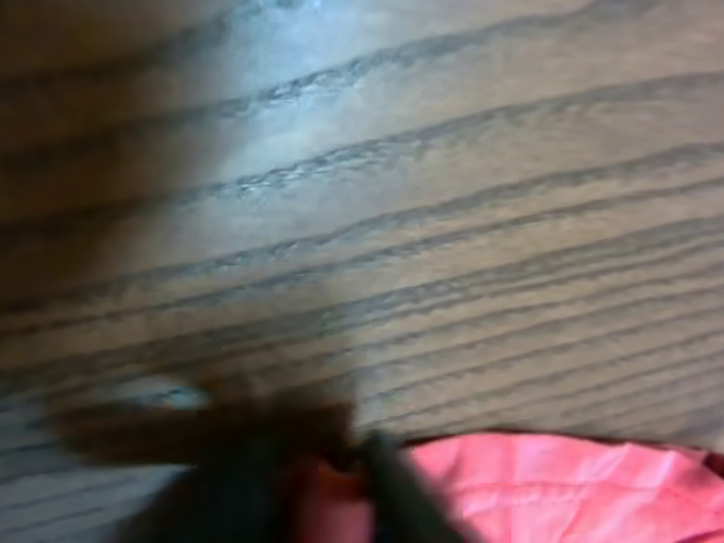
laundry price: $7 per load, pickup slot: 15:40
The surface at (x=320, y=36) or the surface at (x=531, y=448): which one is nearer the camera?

the surface at (x=320, y=36)

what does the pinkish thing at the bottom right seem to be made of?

fabric, it looks like

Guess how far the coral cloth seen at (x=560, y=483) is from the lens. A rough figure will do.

approximately 0.13 m

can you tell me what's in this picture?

a pinkish-red cloth lies at the bottom of a wood-grain surface, with a blurry dark gripper reaching in from the bottom edge.

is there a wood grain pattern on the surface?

yes, there is

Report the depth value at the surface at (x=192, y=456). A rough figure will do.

approximately 0.09 m

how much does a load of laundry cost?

a load of laundry costs $7.

